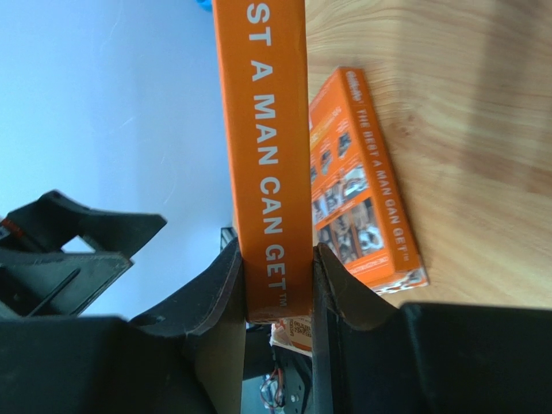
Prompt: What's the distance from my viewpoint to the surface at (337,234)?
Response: ~0.320 m

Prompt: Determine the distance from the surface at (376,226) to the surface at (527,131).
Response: ~0.112 m

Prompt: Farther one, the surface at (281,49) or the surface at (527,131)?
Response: The surface at (527,131)

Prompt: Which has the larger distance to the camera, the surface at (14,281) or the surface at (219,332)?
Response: The surface at (14,281)

